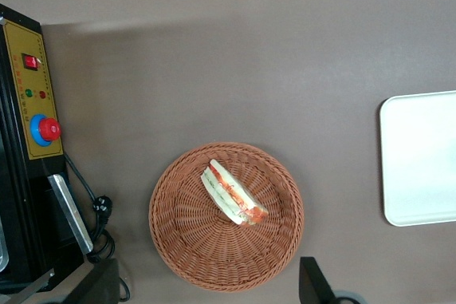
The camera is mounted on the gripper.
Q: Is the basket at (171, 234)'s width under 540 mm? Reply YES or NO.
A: YES
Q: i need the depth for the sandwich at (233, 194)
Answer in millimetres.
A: 532 mm
